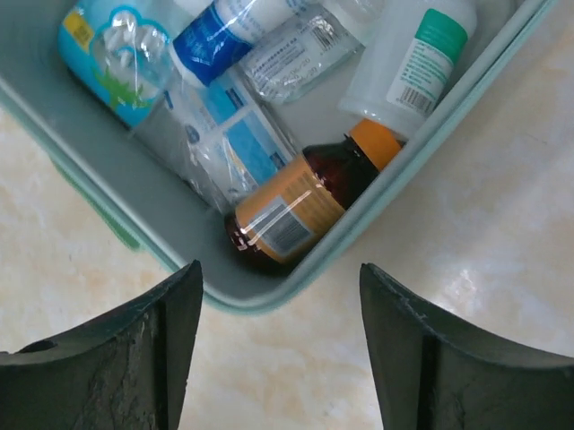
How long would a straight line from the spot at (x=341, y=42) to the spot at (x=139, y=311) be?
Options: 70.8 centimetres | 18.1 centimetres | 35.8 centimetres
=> 18.1 centimetres
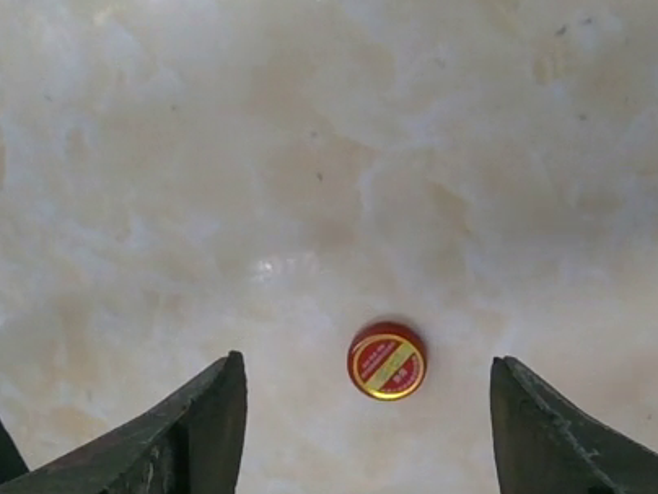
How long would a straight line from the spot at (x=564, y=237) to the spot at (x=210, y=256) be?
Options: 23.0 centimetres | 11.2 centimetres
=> 11.2 centimetres
